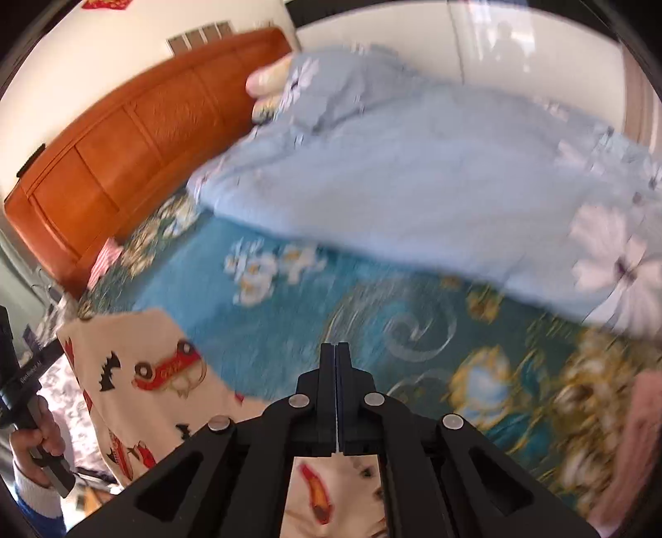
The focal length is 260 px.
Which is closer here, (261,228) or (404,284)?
(404,284)

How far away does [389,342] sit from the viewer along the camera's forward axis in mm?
275

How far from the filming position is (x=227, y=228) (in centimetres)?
55.1

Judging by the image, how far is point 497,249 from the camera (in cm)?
23.8

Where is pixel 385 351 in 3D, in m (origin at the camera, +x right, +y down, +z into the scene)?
(0.061, 0.075, 0.269)

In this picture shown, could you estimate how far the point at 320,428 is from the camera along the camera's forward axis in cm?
6.9

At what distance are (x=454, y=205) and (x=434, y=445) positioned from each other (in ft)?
1.078

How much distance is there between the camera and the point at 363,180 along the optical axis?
409mm

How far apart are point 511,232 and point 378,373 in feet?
0.756

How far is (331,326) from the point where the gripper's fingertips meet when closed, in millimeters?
183

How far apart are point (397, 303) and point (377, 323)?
36 millimetres

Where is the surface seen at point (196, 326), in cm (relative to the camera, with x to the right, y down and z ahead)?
(-23.1, 7.3, 39.1)

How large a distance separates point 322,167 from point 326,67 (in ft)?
1.790

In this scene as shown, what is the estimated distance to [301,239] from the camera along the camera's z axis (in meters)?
0.397

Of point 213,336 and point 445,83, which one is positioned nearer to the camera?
point 213,336

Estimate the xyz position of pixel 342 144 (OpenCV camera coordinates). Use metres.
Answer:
(0.031, -0.335, 0.538)

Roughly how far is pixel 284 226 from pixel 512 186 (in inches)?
14.94

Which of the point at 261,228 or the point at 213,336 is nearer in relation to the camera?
the point at 213,336

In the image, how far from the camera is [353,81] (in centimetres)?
65.8

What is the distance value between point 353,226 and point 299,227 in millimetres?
92

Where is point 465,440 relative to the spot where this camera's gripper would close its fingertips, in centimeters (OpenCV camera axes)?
(3.7, 0.7, -7.6)

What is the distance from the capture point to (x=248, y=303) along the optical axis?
0.382 metres

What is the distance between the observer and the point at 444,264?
271mm

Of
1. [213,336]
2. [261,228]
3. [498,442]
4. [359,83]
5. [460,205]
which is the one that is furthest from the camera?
[359,83]

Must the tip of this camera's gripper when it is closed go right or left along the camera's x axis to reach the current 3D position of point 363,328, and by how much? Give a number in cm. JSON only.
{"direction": "right", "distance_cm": 3.9}

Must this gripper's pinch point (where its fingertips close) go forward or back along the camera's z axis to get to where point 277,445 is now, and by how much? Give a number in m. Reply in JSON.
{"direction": "back", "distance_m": 0.072}

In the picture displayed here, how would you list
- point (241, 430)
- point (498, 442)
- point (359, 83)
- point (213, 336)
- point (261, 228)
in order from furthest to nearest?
1. point (359, 83)
2. point (261, 228)
3. point (213, 336)
4. point (498, 442)
5. point (241, 430)
